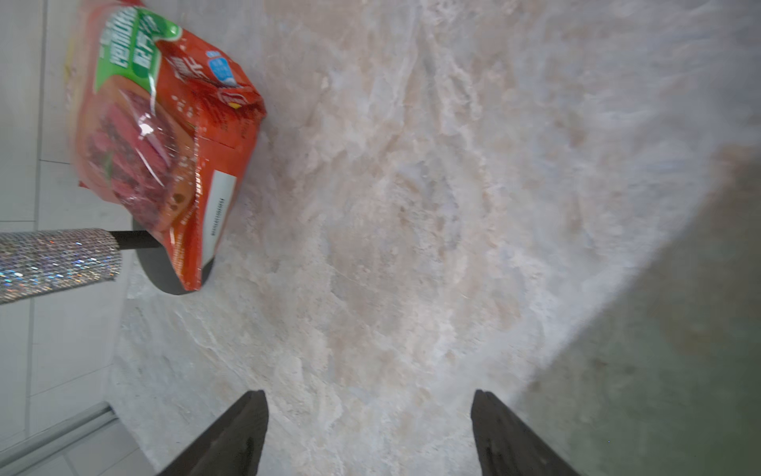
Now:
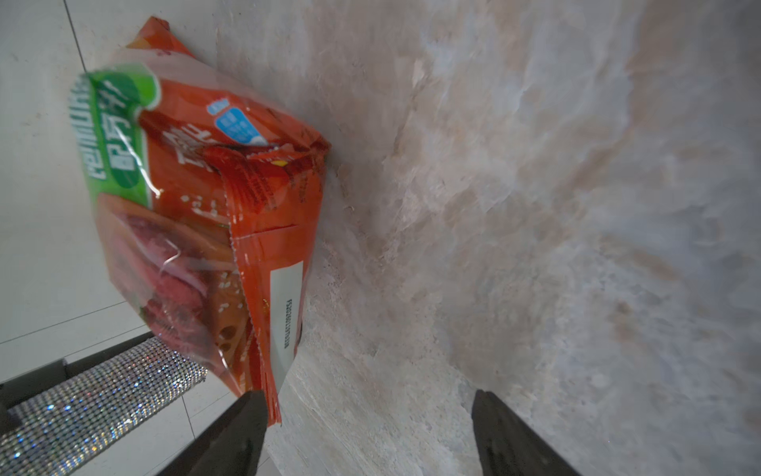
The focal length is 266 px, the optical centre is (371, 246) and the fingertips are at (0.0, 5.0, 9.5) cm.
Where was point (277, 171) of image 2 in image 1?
[230, 111]
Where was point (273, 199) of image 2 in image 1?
[226, 125]
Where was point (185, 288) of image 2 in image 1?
[156, 156]
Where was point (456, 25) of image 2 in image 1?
[344, 66]
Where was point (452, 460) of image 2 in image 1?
[323, 339]
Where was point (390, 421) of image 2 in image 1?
[281, 326]
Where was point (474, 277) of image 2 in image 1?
[343, 200]
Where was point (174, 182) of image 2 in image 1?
[170, 85]
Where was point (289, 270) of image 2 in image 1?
[226, 177]
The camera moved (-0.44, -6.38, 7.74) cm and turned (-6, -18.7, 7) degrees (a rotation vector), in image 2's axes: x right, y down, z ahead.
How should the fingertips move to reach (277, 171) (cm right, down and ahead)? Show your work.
Same point in image 1: (230, 111)
Lens distortion: small, but non-square pixels can throw off triangulation
Estimated depth ≈ 9.9 cm
Right of the camera ≈ -3.5 cm
Down from the camera ≈ -2.6 cm
From the fingertips = (right, down, depth) − fingertips = (-3.5, -2.6, 9.9) − (0.0, 5.0, 9.5) = (-3.5, -7.6, 0.4) cm
Is that point where the fingertips would close? no
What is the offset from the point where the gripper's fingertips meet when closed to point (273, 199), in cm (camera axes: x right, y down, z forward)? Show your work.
Same point in image 1: (226, 125)
Lens distortion: small, but non-square pixels can throw off triangulation
Estimated depth ≈ 9.7 cm
Right of the camera = (x − centre x) × depth ÷ focal length = (273 − 371) × 9.7 ÷ 266 = -3.6 cm
Down from the camera = (y − centre y) × depth ÷ focal length = (199 − 246) × 9.7 ÷ 266 = -1.7 cm
From the fingertips = (right, down, depth) − fingertips = (-3.6, -1.7, 9.7) − (0.0, 5.0, 9.5) = (-3.6, -6.7, 0.2) cm
Is that point where the fingertips would close? no
